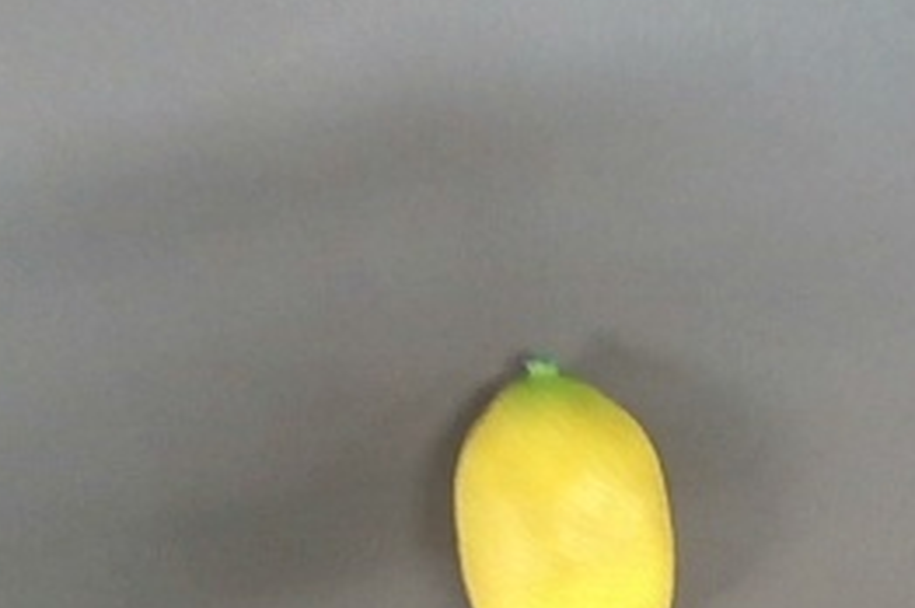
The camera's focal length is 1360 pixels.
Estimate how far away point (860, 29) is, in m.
0.38
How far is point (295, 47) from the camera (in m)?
0.38
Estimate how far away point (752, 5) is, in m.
0.38
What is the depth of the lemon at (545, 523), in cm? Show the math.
Actual size: about 5.9 cm
Edges: (457, 535), (669, 508)
Apparent size = sqrt((669 - 457)^2 + (535 - 508)^2) = 214 px
Depth = focal length * actual size / apparent size = 1360 * 5.9 / 214 = 37.5 cm
